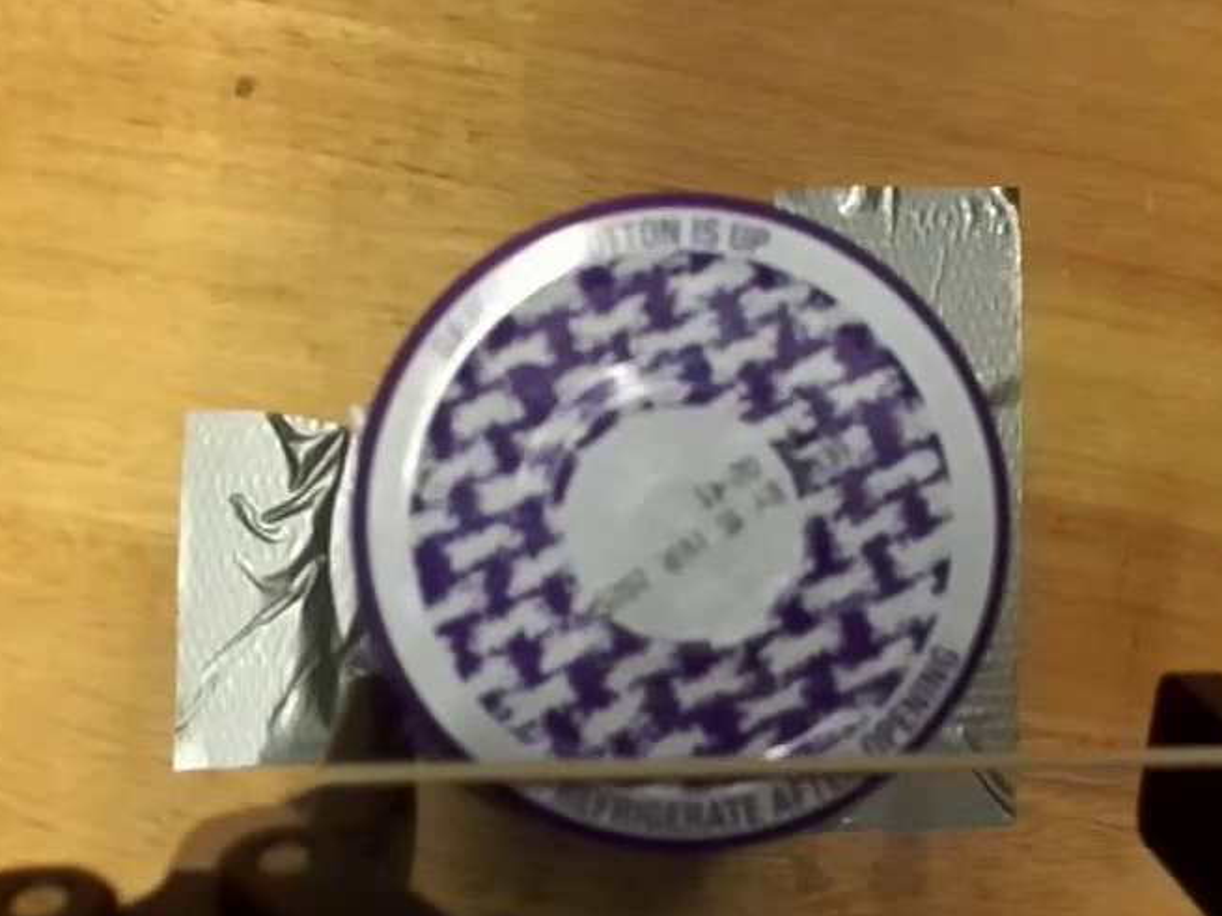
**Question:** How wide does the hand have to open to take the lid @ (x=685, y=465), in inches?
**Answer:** 2.5 in

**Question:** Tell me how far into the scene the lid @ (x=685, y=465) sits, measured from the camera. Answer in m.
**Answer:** 0.133 m

